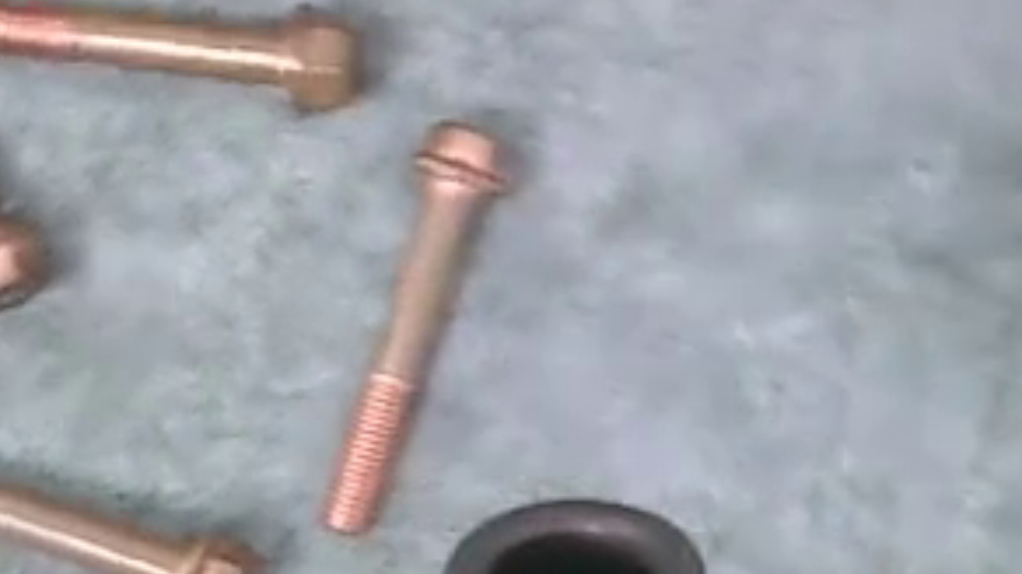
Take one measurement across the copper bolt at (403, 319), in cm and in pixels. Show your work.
True span ≈ 7.3 cm
Edge pixels: (324, 518), (478, 135)
Span in pixels = √((478 − 324)² + (518 − 135)²) = 413 px
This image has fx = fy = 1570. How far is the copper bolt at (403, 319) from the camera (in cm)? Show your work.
Depth = focal length × true span / span in pixels = 1570 × 7.3 / 413 = 27.8 cm
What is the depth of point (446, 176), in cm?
27.6
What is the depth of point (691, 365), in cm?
29.3
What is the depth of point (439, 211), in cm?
27.8
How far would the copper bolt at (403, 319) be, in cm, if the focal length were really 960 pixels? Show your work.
Depth = focal length × true span / span in pixels = 960 × 7.3 / 413 = 17.0 cm
